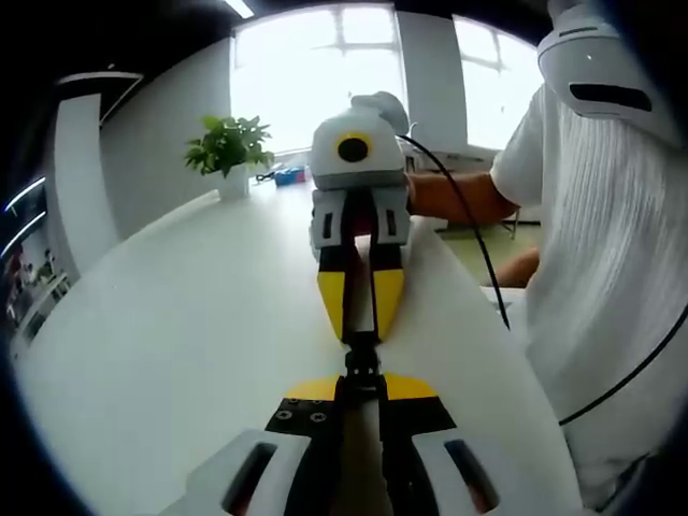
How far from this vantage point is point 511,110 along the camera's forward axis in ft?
4.977

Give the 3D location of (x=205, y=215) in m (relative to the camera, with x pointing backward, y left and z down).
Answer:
(-0.587, 0.465, -0.171)

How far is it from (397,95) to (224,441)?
7.850ft

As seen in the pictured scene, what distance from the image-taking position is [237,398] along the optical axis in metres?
0.117

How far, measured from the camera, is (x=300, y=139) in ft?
6.140

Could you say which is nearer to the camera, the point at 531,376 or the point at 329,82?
the point at 531,376

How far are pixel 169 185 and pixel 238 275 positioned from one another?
8.219 feet

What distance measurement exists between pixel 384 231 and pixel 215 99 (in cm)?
243.0

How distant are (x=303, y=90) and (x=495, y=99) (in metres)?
1.909

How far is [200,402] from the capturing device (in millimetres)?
109

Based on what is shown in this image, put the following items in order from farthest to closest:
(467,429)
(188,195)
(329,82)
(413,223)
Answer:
(188,195)
(329,82)
(413,223)
(467,429)

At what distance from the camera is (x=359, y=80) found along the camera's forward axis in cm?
157.1

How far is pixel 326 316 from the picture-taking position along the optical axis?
0.182m

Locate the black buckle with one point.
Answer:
[362, 356]

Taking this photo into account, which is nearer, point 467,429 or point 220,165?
point 467,429

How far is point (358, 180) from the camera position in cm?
18.7

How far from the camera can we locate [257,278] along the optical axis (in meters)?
0.241

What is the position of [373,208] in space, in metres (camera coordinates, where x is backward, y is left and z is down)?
(-0.201, -0.017, -0.056)
